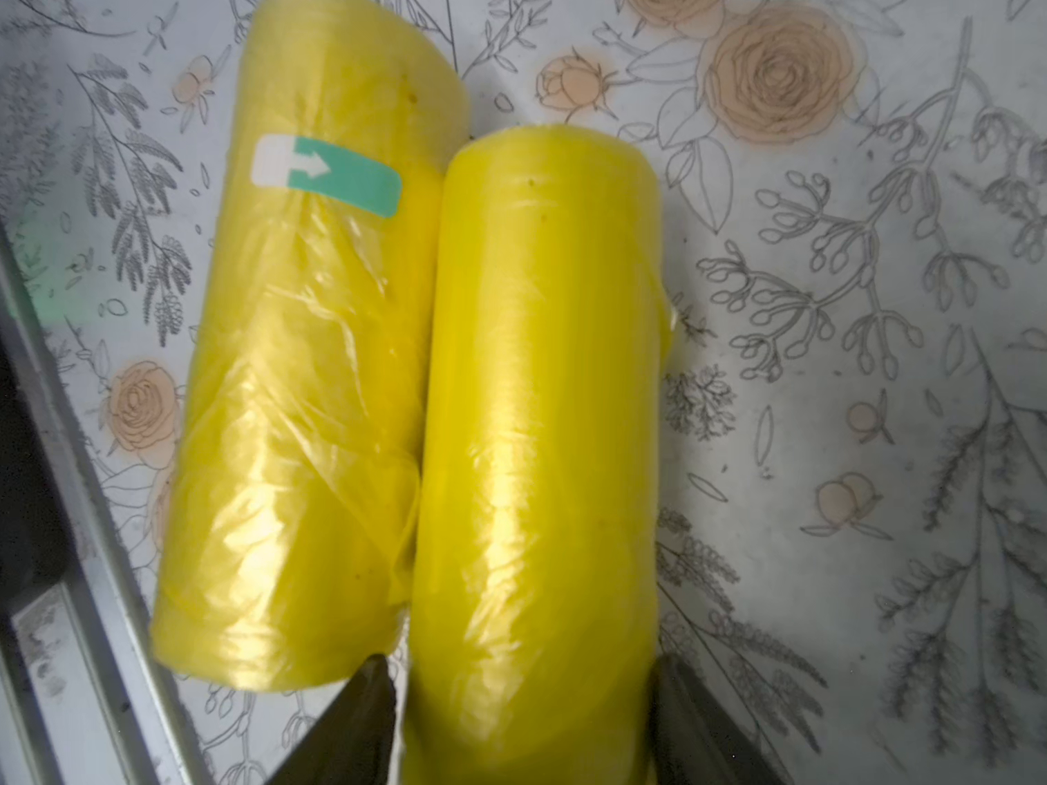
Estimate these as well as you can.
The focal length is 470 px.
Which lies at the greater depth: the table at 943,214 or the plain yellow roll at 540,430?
the table
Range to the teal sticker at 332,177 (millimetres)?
about 92 millimetres
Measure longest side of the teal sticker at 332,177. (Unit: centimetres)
about 2.9 centimetres
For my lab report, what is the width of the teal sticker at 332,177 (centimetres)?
about 1.0 centimetres
